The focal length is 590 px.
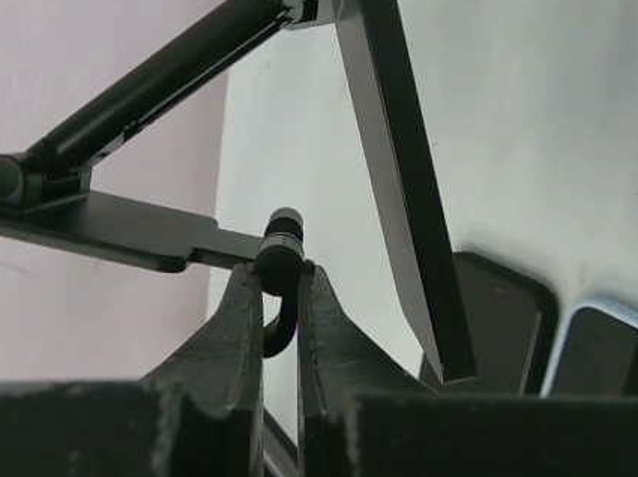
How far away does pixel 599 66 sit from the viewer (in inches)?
10.41

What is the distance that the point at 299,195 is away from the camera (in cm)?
51.1

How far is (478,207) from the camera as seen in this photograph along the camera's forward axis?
1.085 ft

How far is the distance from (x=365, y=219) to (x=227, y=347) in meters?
0.337

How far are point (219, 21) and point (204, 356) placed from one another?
0.090 metres

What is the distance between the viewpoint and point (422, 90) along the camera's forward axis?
1.212ft

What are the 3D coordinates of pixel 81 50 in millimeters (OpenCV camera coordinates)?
(-258, -205, 615)

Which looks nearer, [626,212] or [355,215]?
[626,212]

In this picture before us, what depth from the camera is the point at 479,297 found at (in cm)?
31.8

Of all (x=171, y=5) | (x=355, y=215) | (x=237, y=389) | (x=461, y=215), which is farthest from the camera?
(x=171, y=5)

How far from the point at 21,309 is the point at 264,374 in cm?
67.3

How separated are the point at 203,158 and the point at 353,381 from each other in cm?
64.7

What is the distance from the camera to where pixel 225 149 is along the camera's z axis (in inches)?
25.94

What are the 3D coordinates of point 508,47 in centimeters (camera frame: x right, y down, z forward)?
(9.9, -10.1, 30.9)

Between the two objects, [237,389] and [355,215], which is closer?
[237,389]

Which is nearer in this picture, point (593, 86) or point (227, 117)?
point (593, 86)

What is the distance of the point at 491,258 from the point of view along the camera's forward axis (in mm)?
323

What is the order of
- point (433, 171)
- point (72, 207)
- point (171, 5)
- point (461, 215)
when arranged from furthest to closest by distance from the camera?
1. point (171, 5)
2. point (461, 215)
3. point (72, 207)
4. point (433, 171)

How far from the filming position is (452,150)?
34.6cm

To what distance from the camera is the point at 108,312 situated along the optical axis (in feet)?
2.334

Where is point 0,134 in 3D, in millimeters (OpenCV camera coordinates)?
(-339, -111, 601)

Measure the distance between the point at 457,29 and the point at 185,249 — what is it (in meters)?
0.250

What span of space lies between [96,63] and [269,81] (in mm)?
212
